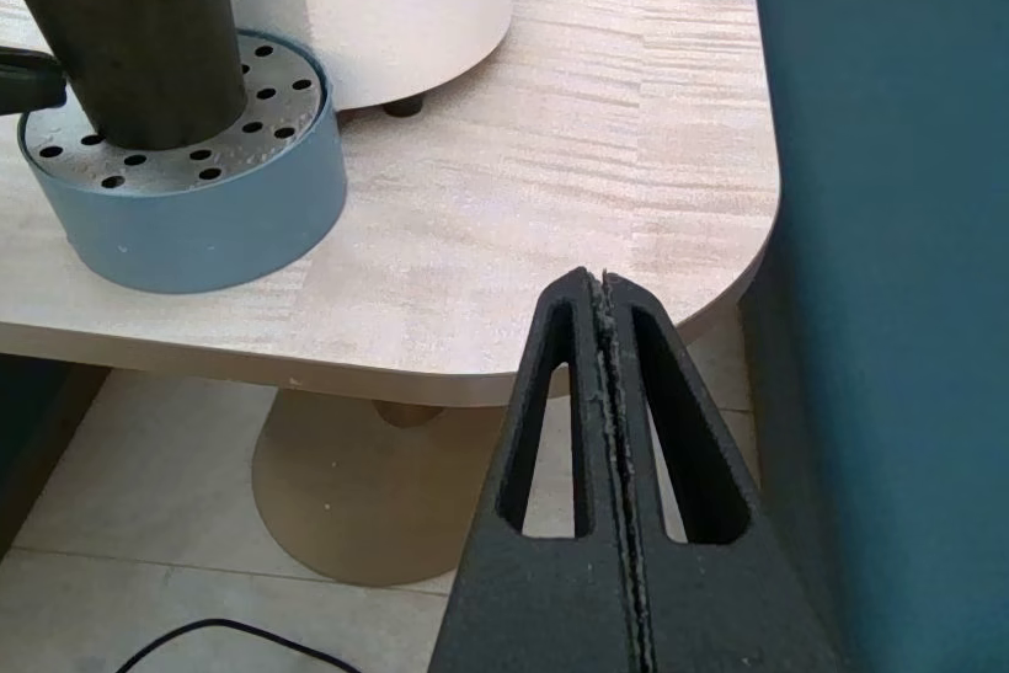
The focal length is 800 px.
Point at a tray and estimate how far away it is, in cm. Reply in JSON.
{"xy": [211, 220], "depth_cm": 29.7}
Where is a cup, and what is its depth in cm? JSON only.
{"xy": [115, 10], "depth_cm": 26.0}
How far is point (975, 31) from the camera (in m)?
1.093
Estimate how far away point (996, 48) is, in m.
1.065
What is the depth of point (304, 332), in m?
0.308
